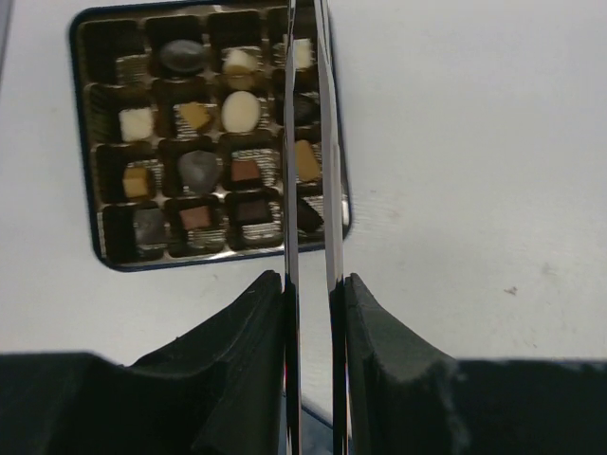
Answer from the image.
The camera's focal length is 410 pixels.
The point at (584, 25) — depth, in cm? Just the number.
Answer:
34.9
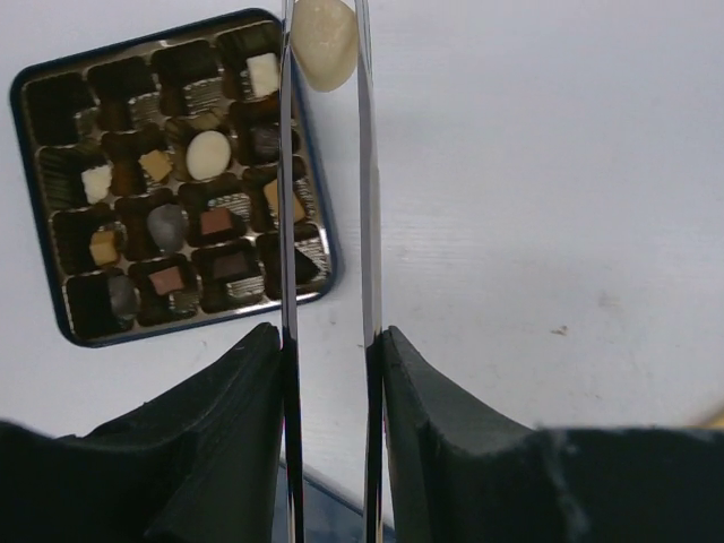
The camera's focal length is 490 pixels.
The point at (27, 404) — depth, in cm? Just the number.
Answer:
36.3
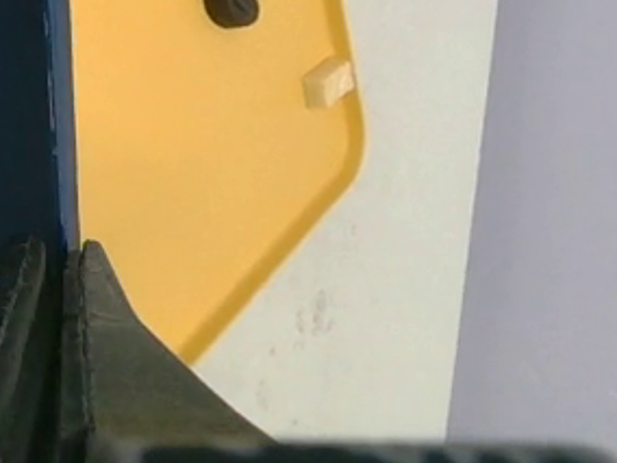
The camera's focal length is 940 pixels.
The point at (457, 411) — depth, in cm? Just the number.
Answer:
89.7
